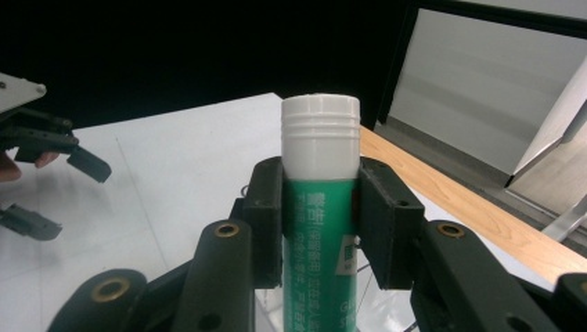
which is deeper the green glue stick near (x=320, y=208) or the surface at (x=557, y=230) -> surface at (x=557, y=230)
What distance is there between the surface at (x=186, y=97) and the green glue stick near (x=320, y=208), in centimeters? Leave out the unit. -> 91.7
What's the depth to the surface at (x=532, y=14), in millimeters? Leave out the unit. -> 803
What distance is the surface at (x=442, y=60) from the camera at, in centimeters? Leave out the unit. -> 154.7
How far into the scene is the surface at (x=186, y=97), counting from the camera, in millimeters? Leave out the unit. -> 915
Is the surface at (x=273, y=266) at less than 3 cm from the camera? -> No.
